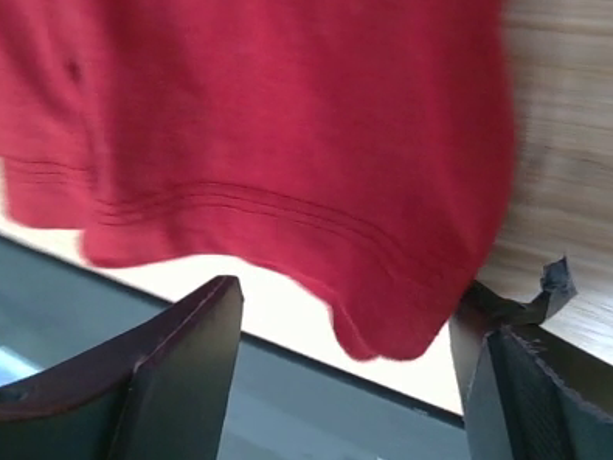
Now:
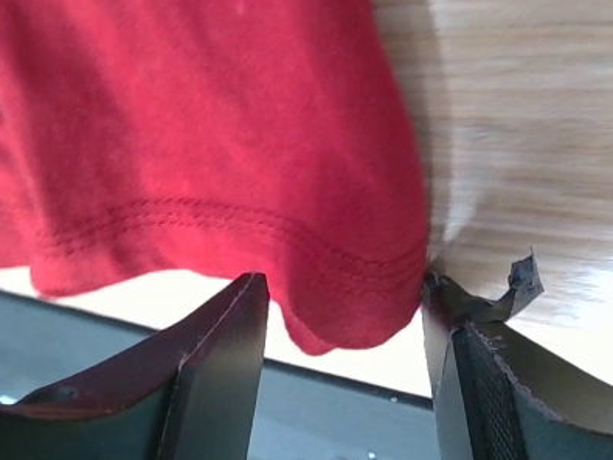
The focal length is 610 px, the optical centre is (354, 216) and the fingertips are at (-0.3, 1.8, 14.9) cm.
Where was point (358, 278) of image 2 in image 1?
[426, 289]
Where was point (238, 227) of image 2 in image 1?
[302, 221]
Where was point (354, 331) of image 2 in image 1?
[407, 340]
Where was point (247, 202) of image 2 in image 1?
[319, 198]
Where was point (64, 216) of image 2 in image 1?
[129, 187]
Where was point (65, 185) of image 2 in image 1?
[134, 156]
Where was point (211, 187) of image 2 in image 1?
[284, 178]
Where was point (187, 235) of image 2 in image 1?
[245, 222]
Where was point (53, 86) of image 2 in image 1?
[139, 54]
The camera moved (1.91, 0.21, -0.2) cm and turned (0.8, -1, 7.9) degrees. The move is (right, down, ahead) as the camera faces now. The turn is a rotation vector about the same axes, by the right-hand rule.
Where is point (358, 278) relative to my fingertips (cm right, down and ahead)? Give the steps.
Same point in image 1: (426, 289)
Lens distortion: small
Corrected for the turn = (426, 289) rotated by (-0.8, 1, -7.9) degrees = (447, 286)
Shift in x = 447 - 358 = 89 px
Pixels from centre = 447 - 354 = 93 px
Depth = (focal length · move right - pixels from centre · move ahead) / shift = (610 · 1.91 - 93 · (-0.2)) / 89 = (1165.1 - (-18.6)) / 89 = 1183.7 / 89 = 13.3 cm
Right of the camera = (x - centre x) · depth / focal length = (358 - 354) · 13.3 / 610 = 0.1 cm
Down from the camera = (y - centre y) · depth / focal length = (278 - 216) · 13.3 / 610 = 1.4 cm
From the fingertips = (right, down, depth) - fingertips = (0.1, 1.4, 13.3) - (-0.3, 1.8, 14.9) = (0.4, -0.4, -1.6) cm
Is that point where the fingertips would close? maybe
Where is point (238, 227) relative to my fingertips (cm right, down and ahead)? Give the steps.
Same point in image 1: (302, 221)
Lens distortion: small
Corrected for the turn = (302, 221) rotated by (-0.8, 1, -7.9) degrees = (314, 236)
Shift in x = 314 - 238 = 76 px
Pixels from centre = 314 - 354 = -40 px
Depth = (focal length · move right - pixels from centre · move ahead) / shift = (610 · 1.91 - (-40) · (-0.2)) / 76 = (1165.1 - 8) / 76 = 1157.1 / 76 = 15.2 cm
Right of the camera = (x - centre x) · depth / focal length = (238 - 354) · 15.2 / 610 = -2.9 cm
Down from the camera = (y - centre y) · depth / focal length = (227 - 216) · 15.2 / 610 = 0.3 cm
From the fingertips = (right, down, depth) - fingertips = (-2.9, 0.3, 15.2) - (-0.3, 1.8, 14.9) = (-2.6, -1.5, 0.3) cm
Is that point where the fingertips would close? maybe
